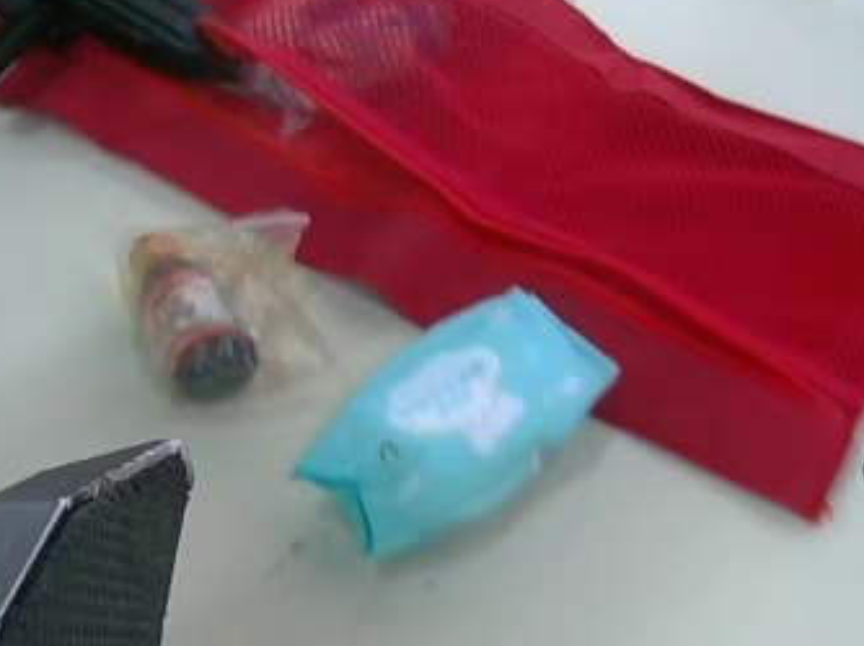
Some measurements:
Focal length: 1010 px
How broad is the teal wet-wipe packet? 2.0 inches
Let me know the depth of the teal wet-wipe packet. 10.8 inches
